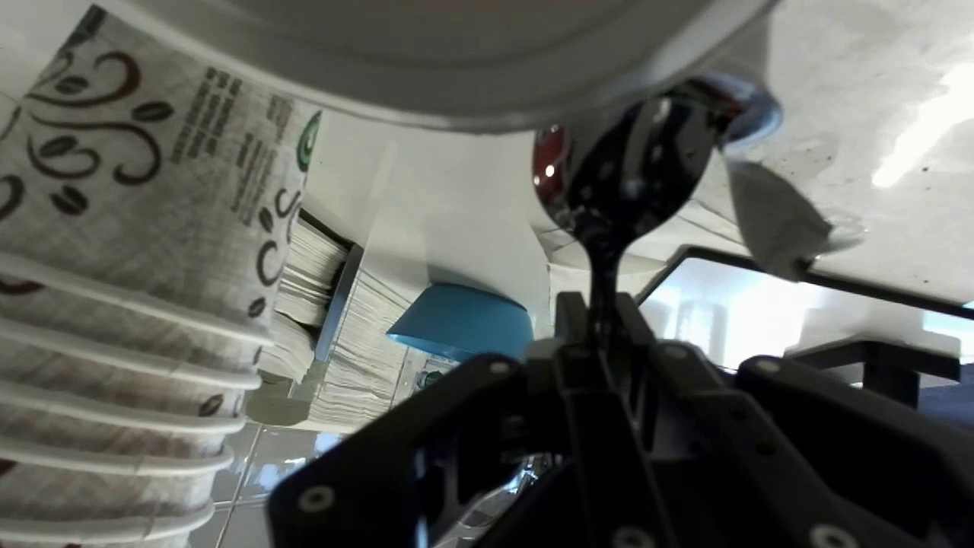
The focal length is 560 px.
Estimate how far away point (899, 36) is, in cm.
14.1
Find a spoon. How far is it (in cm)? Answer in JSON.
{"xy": [620, 164], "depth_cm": 13.9}
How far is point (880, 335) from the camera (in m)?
0.348
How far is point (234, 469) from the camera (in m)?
0.687
